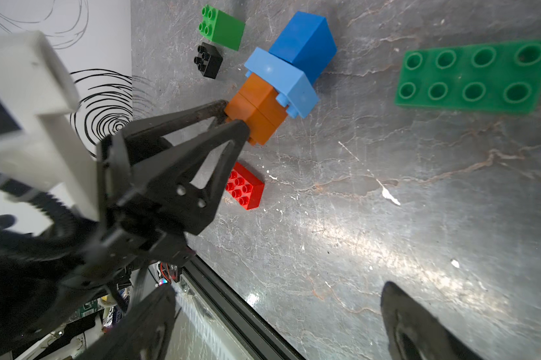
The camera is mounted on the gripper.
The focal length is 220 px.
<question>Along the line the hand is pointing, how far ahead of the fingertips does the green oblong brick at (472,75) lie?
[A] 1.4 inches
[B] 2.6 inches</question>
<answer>B</answer>
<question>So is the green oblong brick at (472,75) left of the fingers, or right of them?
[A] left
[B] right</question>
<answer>B</answer>
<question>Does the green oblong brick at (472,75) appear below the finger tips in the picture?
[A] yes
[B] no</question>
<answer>B</answer>
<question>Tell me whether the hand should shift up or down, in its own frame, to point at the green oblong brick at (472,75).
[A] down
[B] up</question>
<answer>B</answer>
